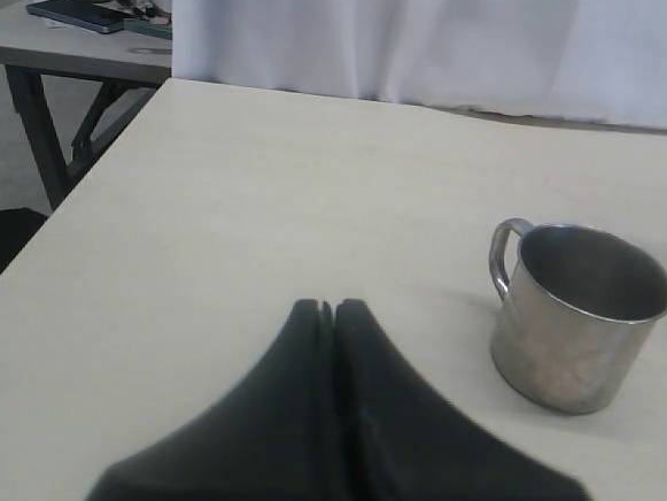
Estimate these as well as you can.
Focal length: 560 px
Input: I need to know if point (216, 257) is closer than 200 millimetres to the camera.
Output: nope
Input: Is the camera closer to point (165, 4) than to point (255, 307)?
Output: nope
Input: I need the actual distance from point (165, 4) to point (452, 147), not the on-screen one. (Unit: mm)
Output: 577 millimetres
Input: From point (255, 307), how far is point (529, 406) in mm?
Output: 181 millimetres
Input: How far is point (216, 257) located from point (155, 136) in mm?
Output: 209 millimetres
Input: Does the camera see point (529, 406) from a shorter distance than point (452, 147)?
Output: yep
Input: In this picture, how far from the camera is point (155, 136) in mm?
Output: 566 millimetres
Input: Find out if point (323, 12) is farther than 300 millimetres from the camera
Output: yep
